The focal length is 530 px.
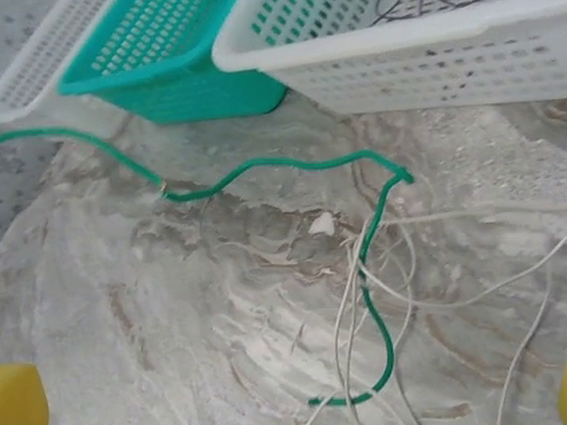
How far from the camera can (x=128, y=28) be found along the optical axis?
0.579 metres

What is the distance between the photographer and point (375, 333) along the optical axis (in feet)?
0.951

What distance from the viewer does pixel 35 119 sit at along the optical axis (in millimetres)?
575

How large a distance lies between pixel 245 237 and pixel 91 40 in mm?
311

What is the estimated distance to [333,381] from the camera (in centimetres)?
29.1

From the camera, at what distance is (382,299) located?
0.299 metres

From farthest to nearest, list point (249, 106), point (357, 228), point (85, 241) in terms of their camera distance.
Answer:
point (85, 241)
point (249, 106)
point (357, 228)

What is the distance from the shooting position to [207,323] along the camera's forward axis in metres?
0.375

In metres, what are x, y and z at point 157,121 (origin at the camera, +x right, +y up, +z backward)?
(-0.137, 0.100, -0.570)

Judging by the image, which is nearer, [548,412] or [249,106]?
[548,412]

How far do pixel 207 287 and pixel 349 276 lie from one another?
0.124m

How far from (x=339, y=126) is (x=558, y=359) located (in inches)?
9.03

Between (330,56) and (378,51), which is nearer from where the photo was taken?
(378,51)

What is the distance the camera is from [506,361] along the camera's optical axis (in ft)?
0.793

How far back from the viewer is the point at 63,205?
0.632 meters

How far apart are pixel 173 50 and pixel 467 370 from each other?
0.500 meters

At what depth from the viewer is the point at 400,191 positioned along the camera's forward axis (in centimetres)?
33.2

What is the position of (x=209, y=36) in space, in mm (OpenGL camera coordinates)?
(-53, 126, -370)

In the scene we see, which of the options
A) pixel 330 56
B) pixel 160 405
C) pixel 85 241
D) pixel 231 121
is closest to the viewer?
pixel 330 56

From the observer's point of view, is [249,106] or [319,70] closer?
[319,70]

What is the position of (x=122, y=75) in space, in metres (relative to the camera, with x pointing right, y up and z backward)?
(-0.136, 0.116, -0.439)

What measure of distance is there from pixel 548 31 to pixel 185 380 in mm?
299

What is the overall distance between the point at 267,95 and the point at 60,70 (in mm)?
245
